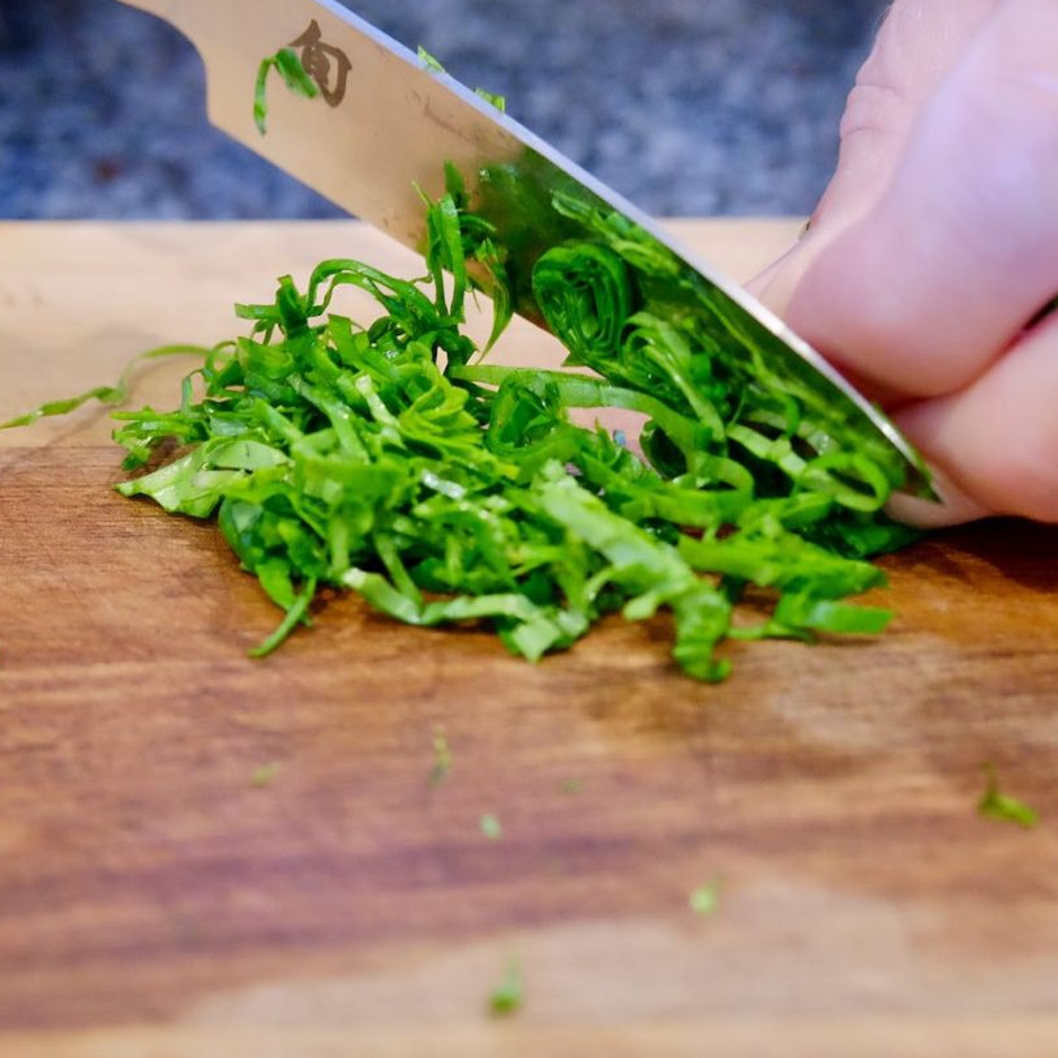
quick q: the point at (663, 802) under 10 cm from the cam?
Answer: nope
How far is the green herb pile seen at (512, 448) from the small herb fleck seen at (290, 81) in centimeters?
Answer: 4.7 cm
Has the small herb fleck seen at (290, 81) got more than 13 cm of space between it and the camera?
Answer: yep
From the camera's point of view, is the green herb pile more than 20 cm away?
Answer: yep
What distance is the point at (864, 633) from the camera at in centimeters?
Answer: 22.9 cm
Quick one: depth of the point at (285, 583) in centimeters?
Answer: 23.5 cm
